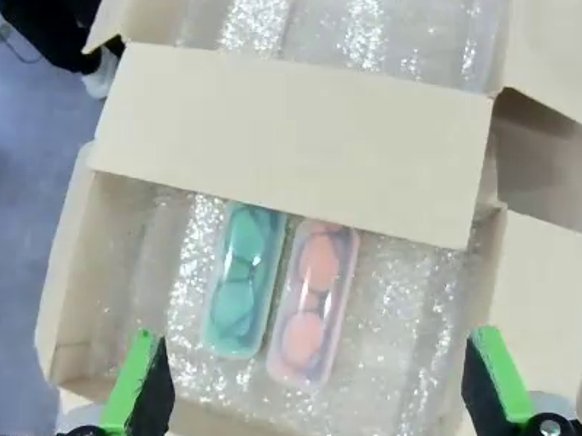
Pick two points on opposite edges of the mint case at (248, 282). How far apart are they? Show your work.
True size ≈ 5.5 cm
Opposite edges: (219, 276), (273, 289)
Size in pixels = √((273 - 219)² + (289 - 276)²) = 56 px
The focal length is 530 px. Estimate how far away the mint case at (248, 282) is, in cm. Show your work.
Distance from the camera = focal length · true size / size in pixels = 530 · 5.5 / 56 = 52.1 cm
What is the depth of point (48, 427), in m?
1.511
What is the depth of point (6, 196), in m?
1.669
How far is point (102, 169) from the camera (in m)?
0.466
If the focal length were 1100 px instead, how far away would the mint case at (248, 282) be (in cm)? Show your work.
Distance from the camera = focal length · true size / size in pixels = 1100 · 5.5 / 56 = 108.0 cm
